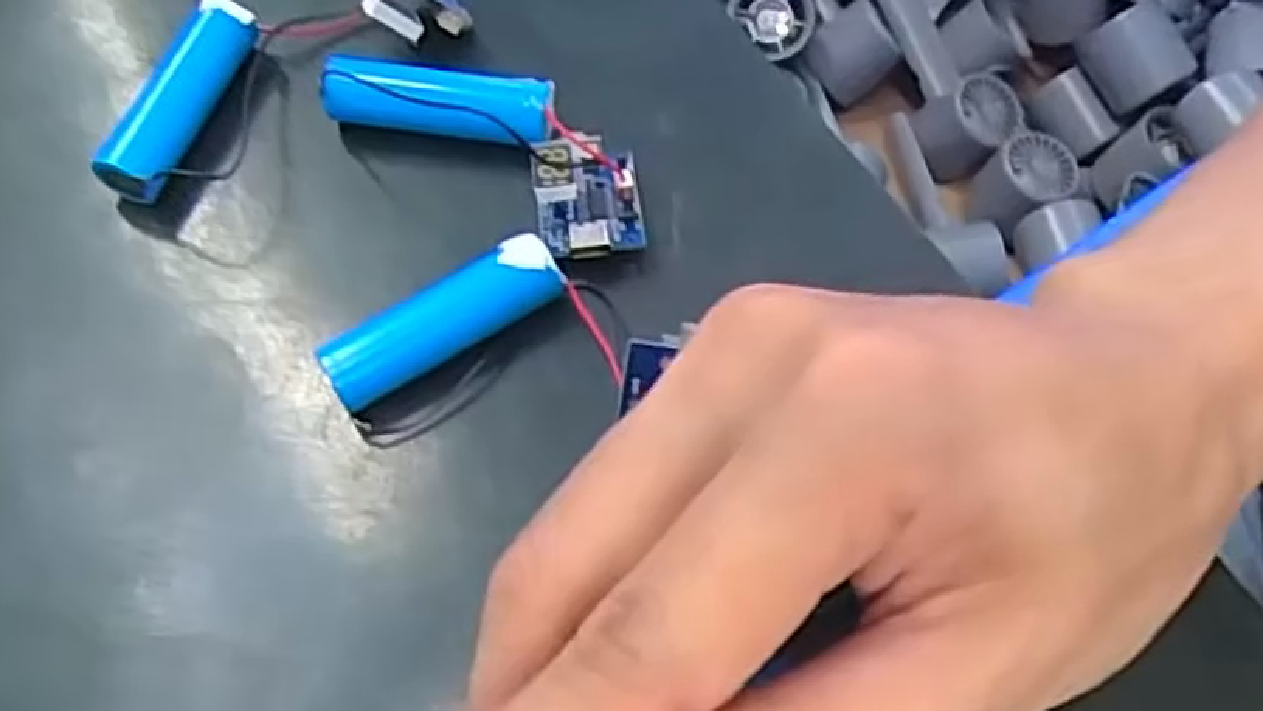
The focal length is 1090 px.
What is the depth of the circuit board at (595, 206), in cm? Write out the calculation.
Endpoints: (563, 139), (563, 259)
Actual span ≈ 2.6 cm
Span in pixels = 259 - 139 = 120 px
Depth = focal length · actual span / span in pixels = 1090 · 2.6 / 120 = 23.6 cm
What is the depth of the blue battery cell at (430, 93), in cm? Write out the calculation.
Endpoints: (321, 87), (545, 114)
Actual span ≈ 5.0 cm
Span in pixels = √((545 - 321)² + (114 - 87)²) = 226 px
Depth = focal length · actual span / span in pixels = 1090 · 5.0 / 226 = 24.1 cm
